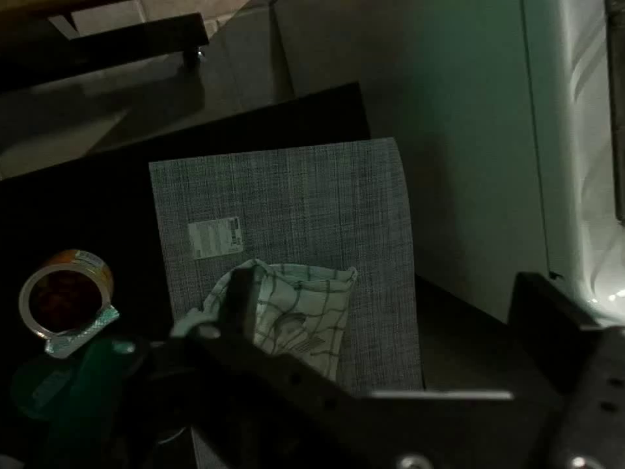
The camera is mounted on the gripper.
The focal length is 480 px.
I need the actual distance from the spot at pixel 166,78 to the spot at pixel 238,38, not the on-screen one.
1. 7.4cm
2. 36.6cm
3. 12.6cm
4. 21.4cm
4.
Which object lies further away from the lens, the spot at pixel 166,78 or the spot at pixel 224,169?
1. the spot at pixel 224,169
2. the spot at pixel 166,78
2.
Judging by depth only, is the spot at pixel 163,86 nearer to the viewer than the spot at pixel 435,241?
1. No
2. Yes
1.
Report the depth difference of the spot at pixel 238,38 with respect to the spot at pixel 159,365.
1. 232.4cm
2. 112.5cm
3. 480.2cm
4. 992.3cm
2.
